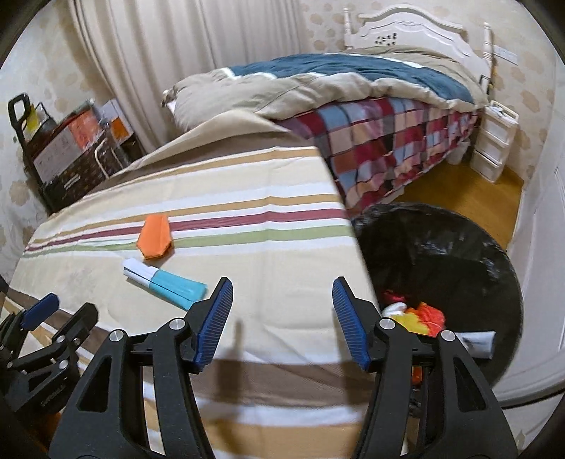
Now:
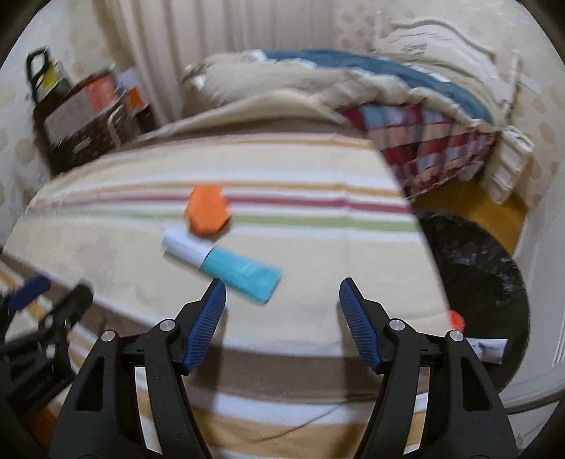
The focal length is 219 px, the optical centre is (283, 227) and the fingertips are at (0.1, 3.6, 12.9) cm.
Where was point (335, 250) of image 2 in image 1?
[255, 263]
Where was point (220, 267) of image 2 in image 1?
[162, 286]
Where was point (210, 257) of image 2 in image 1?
[155, 278]
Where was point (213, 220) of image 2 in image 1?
[157, 246]
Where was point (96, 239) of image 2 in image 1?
[80, 270]
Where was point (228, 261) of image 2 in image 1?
[167, 280]
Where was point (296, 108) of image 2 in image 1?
[240, 127]
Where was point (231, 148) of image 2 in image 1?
[182, 176]
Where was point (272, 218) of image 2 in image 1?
[205, 238]
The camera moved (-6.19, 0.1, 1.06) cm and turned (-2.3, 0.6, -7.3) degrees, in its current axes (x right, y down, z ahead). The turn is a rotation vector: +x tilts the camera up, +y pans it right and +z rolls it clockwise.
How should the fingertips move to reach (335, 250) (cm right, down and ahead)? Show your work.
Same point in image 1: (255, 263)
Lens distortion: small
Corrected for the turn = (255, 263) rotated by (2.3, -0.6, 7.3) degrees = (249, 250)
Parallax in x = 249 − 335 = -86 px
Pixels from centre = 249 − 283 = -34 px
Depth = (focal length × move right − pixels from centre × move ahead) ÷ parallax = (219 × (-6.19) − (-34) × 1.06) ÷ (-86) = (-1355.61 − (-36.04)) ÷ (-86) = -1319.57 ÷ (-86) = 15.3 cm
Right of the camera ≈ 3.8 cm
Down from the camera ≈ 1.6 cm
Offset = (right, down, depth) − fingertips = (3.8, 1.6, 15.3) − (0.1, 3.6, 12.9) = (3.7, -2.0, 2.4) cm
Would closing now pinch that exact spot? no
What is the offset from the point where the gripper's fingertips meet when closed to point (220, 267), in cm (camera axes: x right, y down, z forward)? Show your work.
Same point in image 1: (162, 286)
Lens distortion: too large to triangulate
Depth by eye ≈ 13.6 cm
Right of the camera ≈ -4.1 cm
Down from the camera ≈ 2.6 cm
Offset = (right, down, depth) − fingertips = (-4.1, 2.6, 13.6) − (0.1, 3.6, 12.9) = (-4.2, -1.0, 0.7) cm
Would closing now pinch that exact spot? maybe
